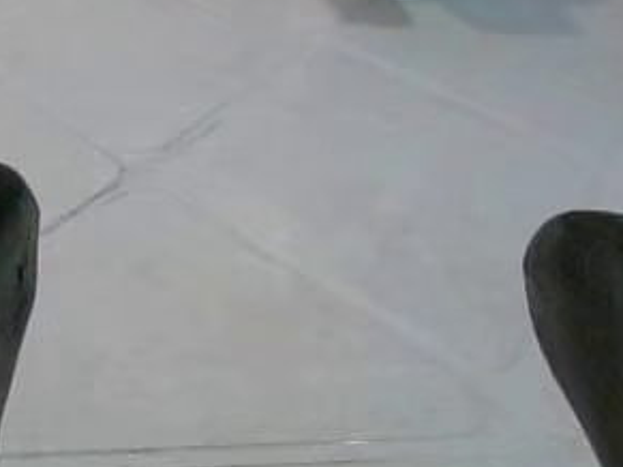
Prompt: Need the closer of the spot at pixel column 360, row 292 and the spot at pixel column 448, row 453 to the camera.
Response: The spot at pixel column 448, row 453.

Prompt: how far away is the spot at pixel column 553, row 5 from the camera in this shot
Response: Approximately 38.9 centimetres.

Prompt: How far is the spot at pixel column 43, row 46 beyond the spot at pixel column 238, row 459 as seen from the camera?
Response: Approximately 12.5 centimetres.

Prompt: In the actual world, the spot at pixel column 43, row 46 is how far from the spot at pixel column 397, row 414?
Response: Approximately 18.5 centimetres.

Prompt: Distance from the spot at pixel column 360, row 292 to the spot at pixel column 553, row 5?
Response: Approximately 23.5 centimetres.

